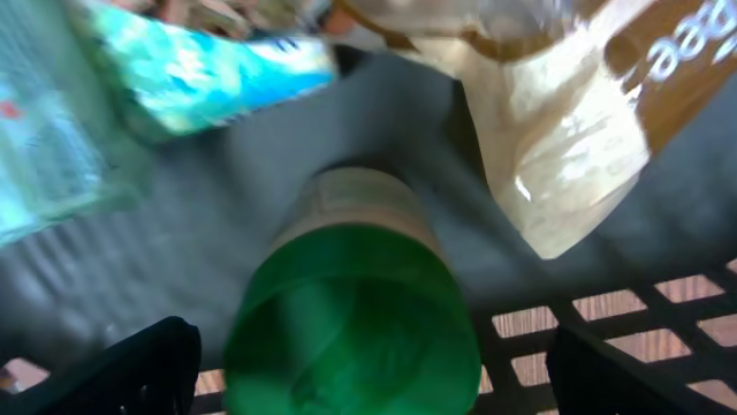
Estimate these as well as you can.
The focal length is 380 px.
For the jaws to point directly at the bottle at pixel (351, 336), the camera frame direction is up.
